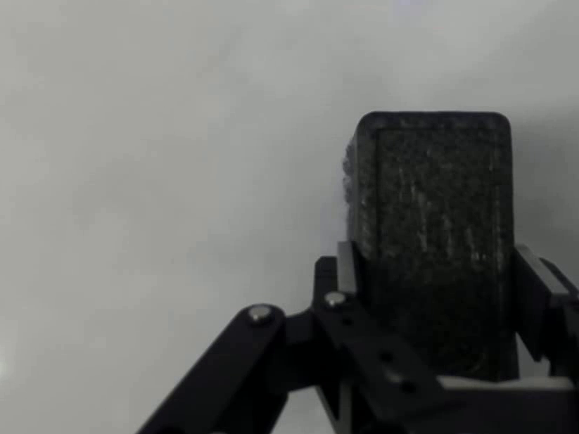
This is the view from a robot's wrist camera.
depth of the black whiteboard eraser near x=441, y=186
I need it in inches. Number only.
6.0
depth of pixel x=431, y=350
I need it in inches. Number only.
5.9
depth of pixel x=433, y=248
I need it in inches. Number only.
6.0
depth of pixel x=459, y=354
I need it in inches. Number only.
5.9
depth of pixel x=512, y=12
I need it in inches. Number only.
8.8
